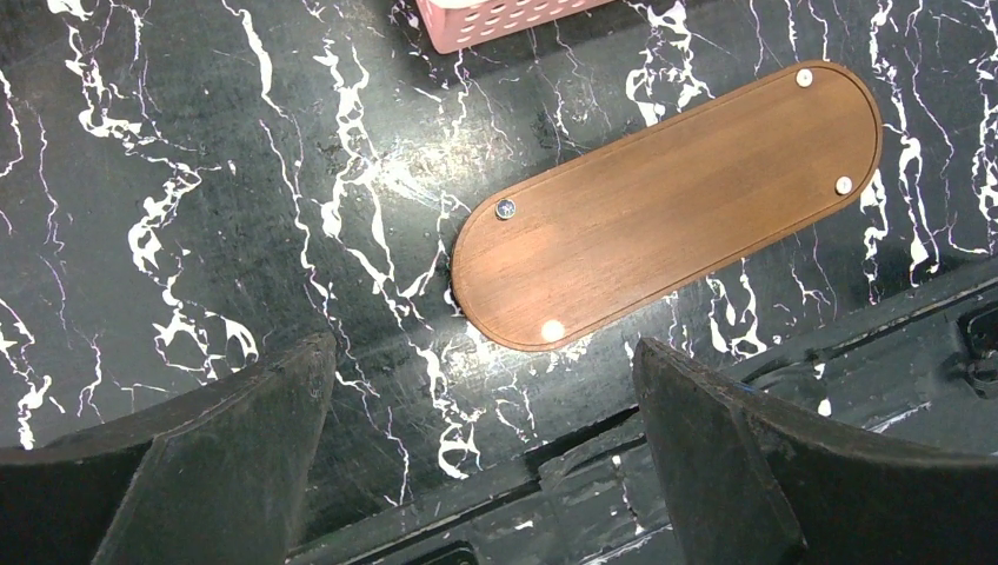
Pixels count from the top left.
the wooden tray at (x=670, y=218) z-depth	0.317 meters
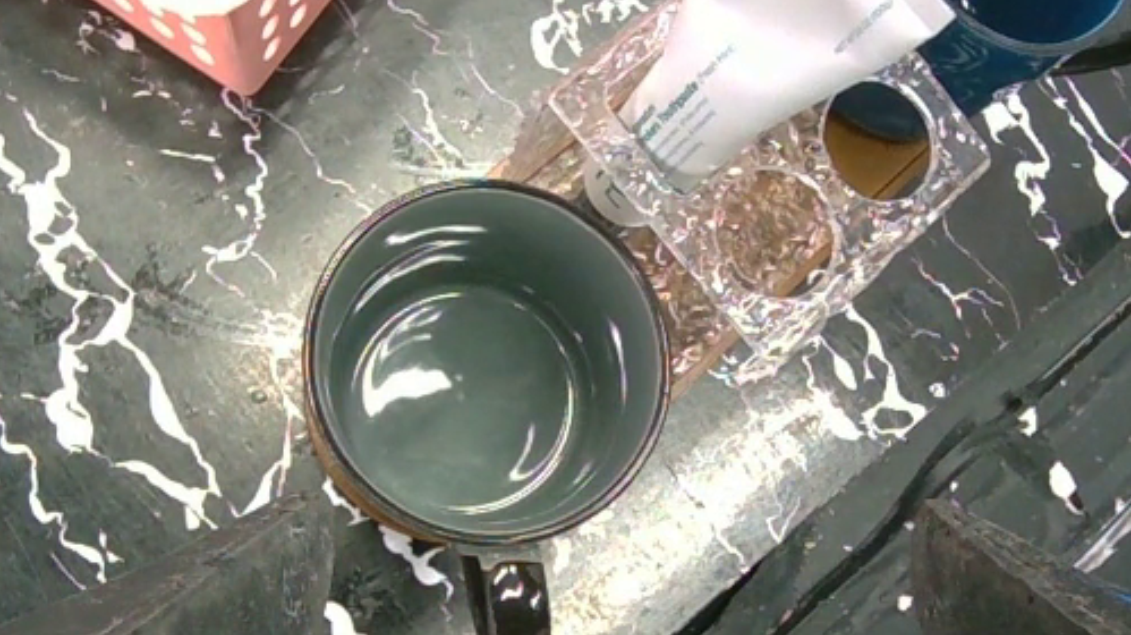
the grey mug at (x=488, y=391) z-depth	0.320 meters
